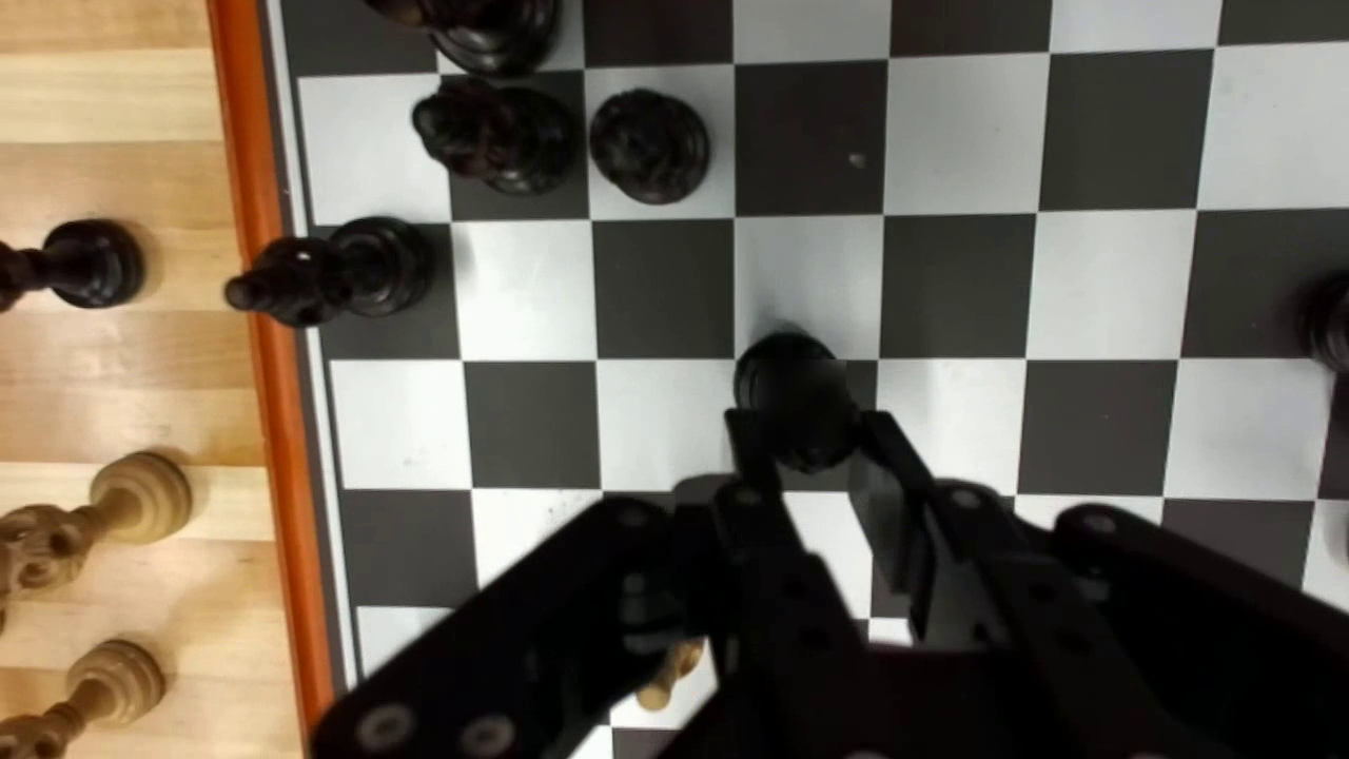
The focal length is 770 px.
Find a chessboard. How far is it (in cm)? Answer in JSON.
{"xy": [1023, 193], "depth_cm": 20.4}
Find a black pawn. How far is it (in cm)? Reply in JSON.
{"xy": [648, 133], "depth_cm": 15.5}
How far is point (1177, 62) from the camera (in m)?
0.194
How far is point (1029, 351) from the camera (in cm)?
21.3
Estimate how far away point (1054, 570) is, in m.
0.101
